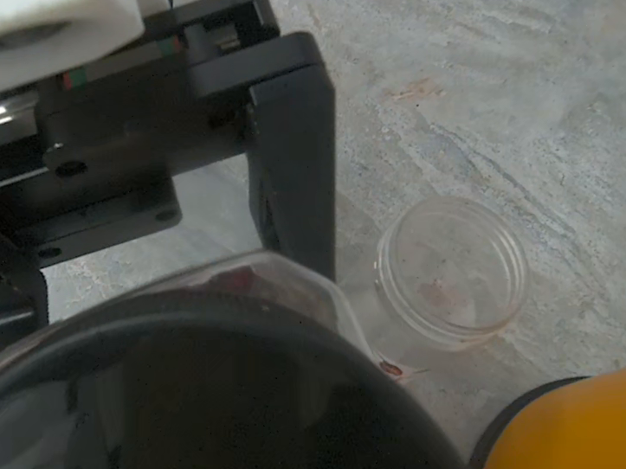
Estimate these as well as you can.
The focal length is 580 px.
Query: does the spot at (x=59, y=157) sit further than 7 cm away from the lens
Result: Yes.
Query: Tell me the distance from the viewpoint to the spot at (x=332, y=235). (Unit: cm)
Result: Approximately 14.4 cm.
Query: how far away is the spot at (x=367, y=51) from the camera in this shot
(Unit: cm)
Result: Estimated at 51.5 cm.
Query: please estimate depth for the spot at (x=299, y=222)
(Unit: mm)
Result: Around 142 mm.
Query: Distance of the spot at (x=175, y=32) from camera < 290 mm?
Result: Yes.
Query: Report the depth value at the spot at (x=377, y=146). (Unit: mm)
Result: 478 mm, roughly.
